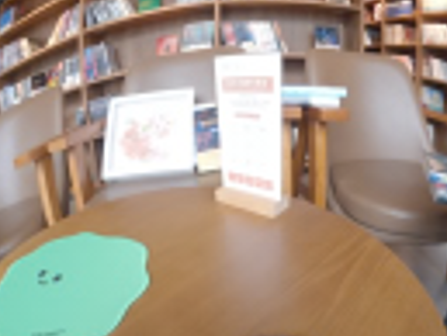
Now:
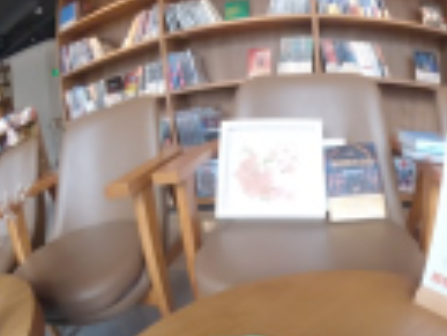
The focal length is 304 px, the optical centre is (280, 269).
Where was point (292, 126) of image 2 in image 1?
[168, 96]
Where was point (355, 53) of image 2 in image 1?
[254, 33]
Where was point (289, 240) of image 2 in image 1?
[156, 189]
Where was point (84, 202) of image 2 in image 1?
[5, 185]
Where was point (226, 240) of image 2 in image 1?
[107, 195]
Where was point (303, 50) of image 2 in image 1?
[205, 33]
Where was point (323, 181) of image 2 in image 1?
[193, 140]
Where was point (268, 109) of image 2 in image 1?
[151, 84]
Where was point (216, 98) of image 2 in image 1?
hidden
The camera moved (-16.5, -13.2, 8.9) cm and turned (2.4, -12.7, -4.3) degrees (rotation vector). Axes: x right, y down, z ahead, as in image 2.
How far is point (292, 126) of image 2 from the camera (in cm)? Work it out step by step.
Same point in image 1: (168, 96)
Lens distortion: too large to triangulate
Estimated depth ≈ 80.2 cm
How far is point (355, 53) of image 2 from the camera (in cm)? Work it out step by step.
Same point in image 1: (254, 33)
Lens distortion: too large to triangulate
Estimated depth ≈ 134.2 cm
